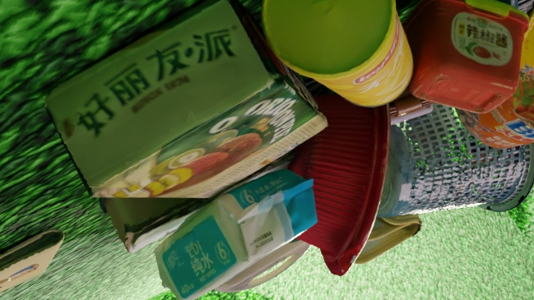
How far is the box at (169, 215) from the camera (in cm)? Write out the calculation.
Endpoints: (100, 205), (294, 155)
True size ≈ 18.5 cm
Size in pixels = √((294 − 100)² + (205 − 155)²) = 200 px
Focal length ≈ 760 px
Depth = focal length × true size ÷ size in pixels = 760 × 18.5 ÷ 200 = 70.3 cm
